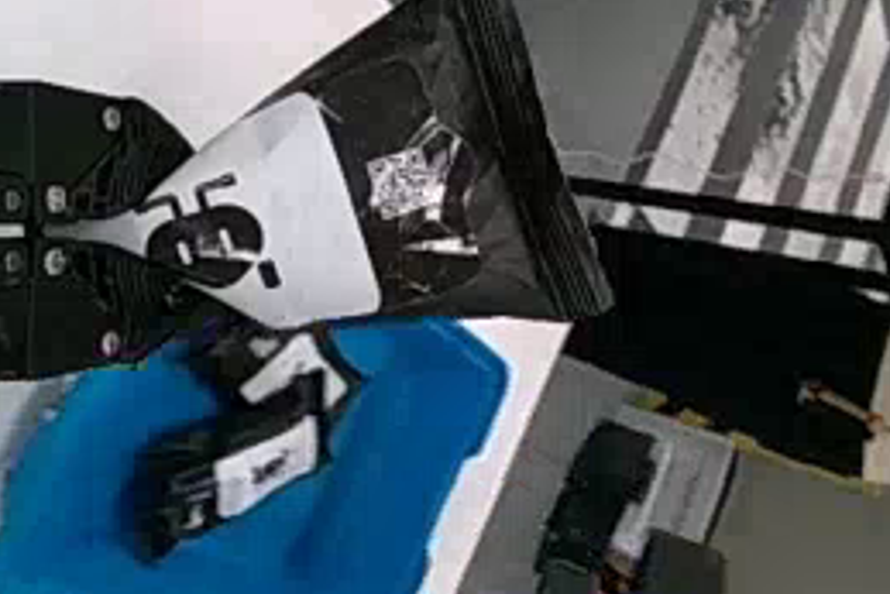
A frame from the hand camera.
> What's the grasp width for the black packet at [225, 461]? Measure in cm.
5.9 centimeters
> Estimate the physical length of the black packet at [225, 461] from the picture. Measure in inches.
5.0 inches
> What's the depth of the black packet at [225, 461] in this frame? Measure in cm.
42.8 centimeters
